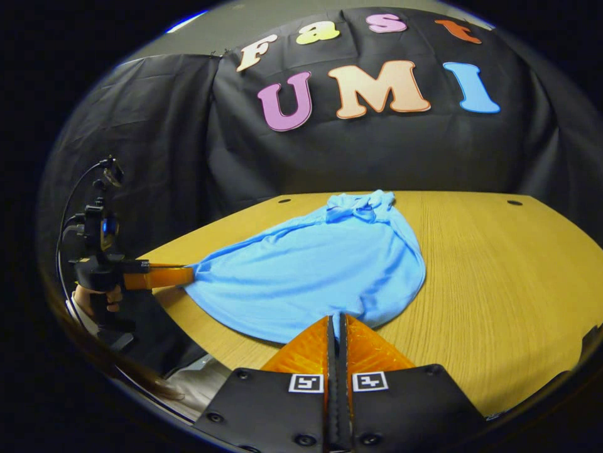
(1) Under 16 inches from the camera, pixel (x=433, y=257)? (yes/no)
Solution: Yes
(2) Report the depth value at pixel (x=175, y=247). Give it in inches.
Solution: Approximately 19.3 inches
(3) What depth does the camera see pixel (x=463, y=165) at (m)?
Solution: Approximately 0.510 meters
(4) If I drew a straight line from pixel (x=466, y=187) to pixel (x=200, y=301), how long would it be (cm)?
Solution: Approximately 84.6 centimeters
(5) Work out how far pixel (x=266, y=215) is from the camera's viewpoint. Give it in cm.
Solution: Approximately 62.7 centimeters
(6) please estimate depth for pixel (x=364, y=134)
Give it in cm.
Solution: Approximately 65.2 centimeters
